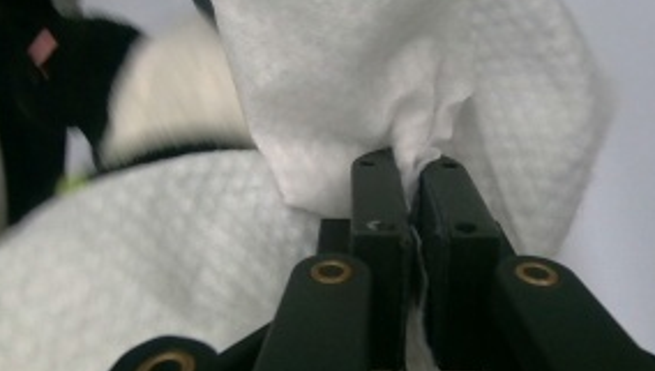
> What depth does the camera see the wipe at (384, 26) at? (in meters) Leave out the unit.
0.103
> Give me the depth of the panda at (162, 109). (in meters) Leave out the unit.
0.137
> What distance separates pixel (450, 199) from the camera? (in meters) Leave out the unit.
0.086
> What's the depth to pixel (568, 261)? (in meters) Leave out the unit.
0.214
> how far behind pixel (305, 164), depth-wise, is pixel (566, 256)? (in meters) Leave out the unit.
0.103
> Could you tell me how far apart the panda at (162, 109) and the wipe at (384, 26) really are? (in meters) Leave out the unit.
0.067
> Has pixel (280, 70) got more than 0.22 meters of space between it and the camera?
no
